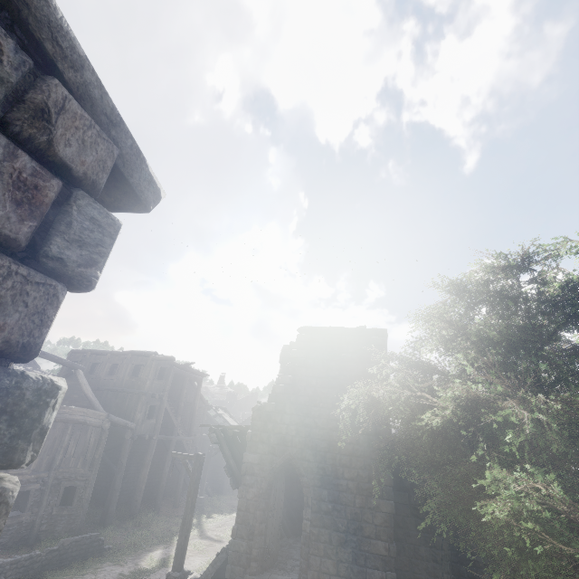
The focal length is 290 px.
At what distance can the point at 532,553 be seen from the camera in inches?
162

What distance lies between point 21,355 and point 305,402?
12.7m

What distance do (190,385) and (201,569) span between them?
17627mm

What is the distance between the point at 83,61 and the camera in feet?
4.93

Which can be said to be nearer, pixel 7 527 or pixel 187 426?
pixel 7 527

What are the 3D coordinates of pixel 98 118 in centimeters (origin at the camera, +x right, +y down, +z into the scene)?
(-106, -95, 160)

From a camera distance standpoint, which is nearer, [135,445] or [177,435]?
[135,445]

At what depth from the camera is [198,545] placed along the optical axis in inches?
637

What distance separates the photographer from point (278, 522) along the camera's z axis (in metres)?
12.3

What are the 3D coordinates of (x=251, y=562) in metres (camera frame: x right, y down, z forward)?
(-1.43, 10.14, 10.77)

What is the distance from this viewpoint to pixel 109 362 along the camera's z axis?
23297 millimetres

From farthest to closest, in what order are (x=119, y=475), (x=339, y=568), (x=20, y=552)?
(x=119, y=475) > (x=20, y=552) > (x=339, y=568)

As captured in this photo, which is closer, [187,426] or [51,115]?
[51,115]

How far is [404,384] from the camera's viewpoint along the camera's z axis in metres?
8.29

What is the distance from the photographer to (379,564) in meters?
10.1

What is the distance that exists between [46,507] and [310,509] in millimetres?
13560

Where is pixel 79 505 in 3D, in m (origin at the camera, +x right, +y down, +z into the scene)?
(-11.54, 11.84, 15.88)

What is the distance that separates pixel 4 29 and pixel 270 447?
1366 centimetres

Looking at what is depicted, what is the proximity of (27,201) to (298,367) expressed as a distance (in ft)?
43.0

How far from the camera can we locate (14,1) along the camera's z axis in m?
1.24

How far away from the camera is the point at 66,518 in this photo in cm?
1524

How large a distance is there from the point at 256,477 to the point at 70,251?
13.2 meters

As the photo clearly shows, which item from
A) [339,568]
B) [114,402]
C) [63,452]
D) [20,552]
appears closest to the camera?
[339,568]
